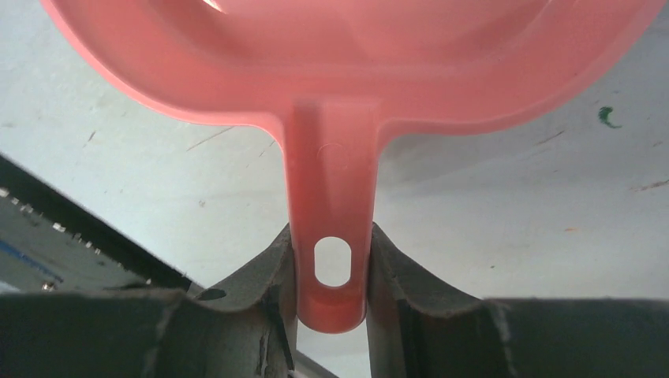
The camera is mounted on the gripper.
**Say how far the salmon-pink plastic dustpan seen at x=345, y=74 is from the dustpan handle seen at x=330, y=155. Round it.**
0.03 meters

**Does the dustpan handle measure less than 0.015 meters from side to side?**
No

